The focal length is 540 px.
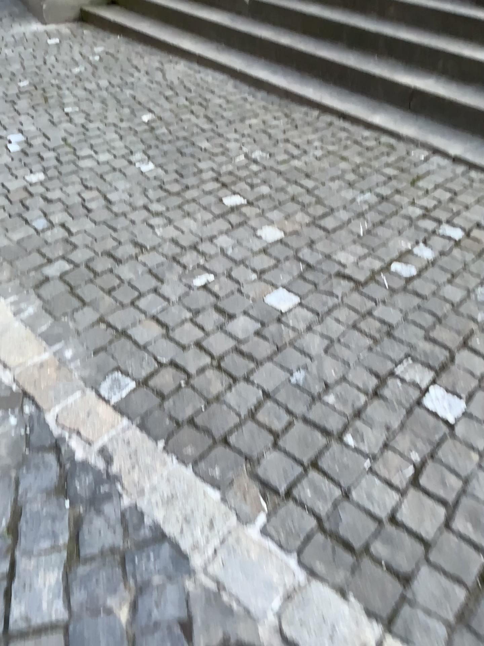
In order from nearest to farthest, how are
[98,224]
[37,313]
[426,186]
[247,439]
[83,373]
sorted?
[247,439] → [83,373] → [37,313] → [98,224] → [426,186]

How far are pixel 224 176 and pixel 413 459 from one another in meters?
1.83

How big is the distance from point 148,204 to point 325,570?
6.08 feet

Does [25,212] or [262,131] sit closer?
[25,212]

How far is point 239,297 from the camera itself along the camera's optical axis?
6.60 feet

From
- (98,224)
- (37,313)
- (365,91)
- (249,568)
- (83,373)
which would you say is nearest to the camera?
(249,568)

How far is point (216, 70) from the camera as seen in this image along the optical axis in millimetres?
4254

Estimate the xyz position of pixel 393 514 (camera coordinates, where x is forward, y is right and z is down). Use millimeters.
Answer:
(1345, 383, 499)

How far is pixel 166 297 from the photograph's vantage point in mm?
2021

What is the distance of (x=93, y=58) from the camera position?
14.9ft

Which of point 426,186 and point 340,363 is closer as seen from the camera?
point 340,363

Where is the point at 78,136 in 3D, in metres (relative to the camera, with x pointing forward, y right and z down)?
(3.23, -0.98, -1.08)

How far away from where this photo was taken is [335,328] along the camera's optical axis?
1.88 meters

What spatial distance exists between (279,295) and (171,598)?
1124 millimetres

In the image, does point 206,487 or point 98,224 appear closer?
point 206,487

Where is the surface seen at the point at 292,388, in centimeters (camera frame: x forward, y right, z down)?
(166, 16, 22)

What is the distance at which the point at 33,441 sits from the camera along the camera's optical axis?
154 cm

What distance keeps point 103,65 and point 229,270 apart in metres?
3.10

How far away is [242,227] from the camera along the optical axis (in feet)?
7.92

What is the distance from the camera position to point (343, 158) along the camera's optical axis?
9.70ft

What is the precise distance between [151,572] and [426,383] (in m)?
0.98

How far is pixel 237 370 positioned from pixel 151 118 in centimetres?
232

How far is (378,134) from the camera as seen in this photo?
321 centimetres
